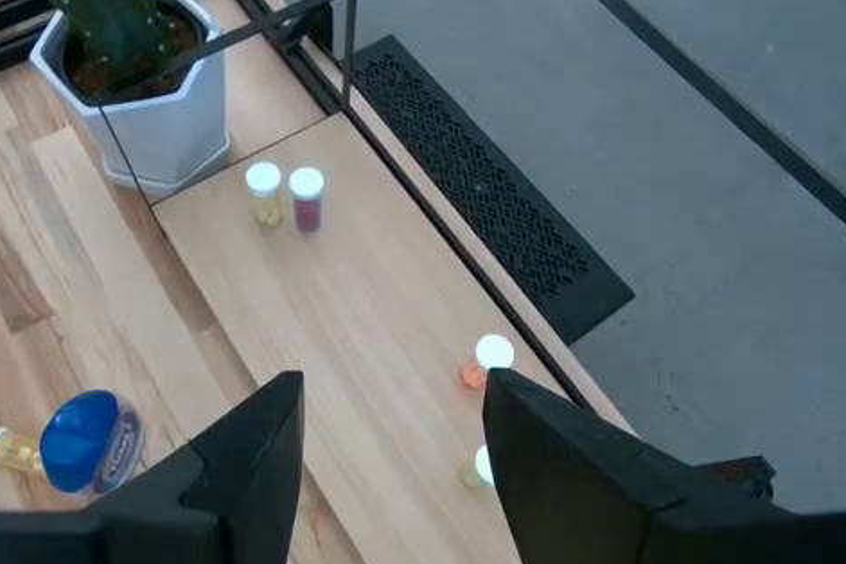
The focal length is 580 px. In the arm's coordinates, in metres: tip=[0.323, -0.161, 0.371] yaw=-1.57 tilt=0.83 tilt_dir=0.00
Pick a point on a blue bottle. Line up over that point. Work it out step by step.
Blue bottle: pixel (92, 433)
Going straight down, the gripper lands at: (350, 536)
Error right in the image ≈ -0.174 m
Error up in the image ≈ 0.058 m
Image right, in the arm's axes = (cos(yaw), sin(yaw)) = (cos(-1.57), sin(-1.57)) = (0.001, -1.000)
Image up, in the arm's axes = (-sin(yaw), cos(yaw)) = (1.000, 0.001)
Move = error right × image right + error up × image up = -0.174 × (0.001, -1.000) + 0.058 × (1.000, 0.001) = (0.058, 0.174) m
Goal = tip + move = (0.323, -0.161) + (0.058, 0.174) = (0.381, 0.013) m
Distance to move = √(0.058² + 0.174²) = 0.183 m
Already lined up (within 0.02 m)? 0.183 ≥ 0.02, so no
